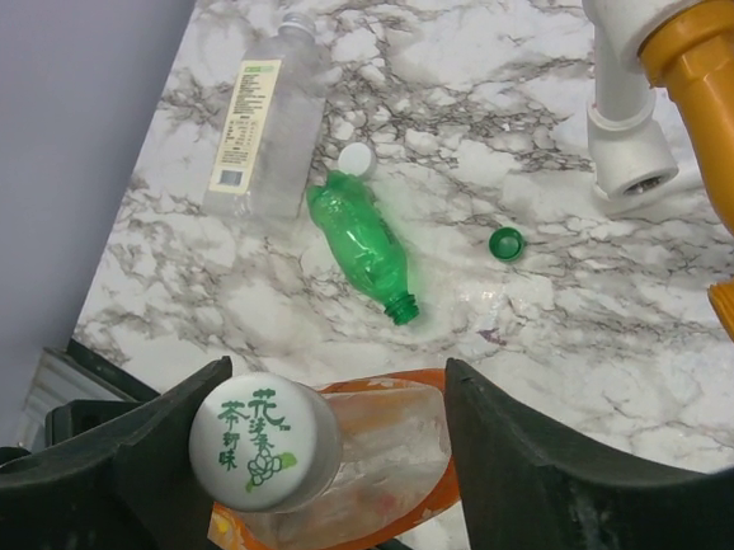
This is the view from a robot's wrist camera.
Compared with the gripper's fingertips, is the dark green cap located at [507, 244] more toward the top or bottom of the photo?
top
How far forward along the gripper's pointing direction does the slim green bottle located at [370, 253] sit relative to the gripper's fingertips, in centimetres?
24.8
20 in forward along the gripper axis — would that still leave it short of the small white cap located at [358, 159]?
no
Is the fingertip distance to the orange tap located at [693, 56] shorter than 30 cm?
yes
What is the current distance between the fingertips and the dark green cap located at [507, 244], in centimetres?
33.8
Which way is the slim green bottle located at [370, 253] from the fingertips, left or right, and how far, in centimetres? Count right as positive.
1.6
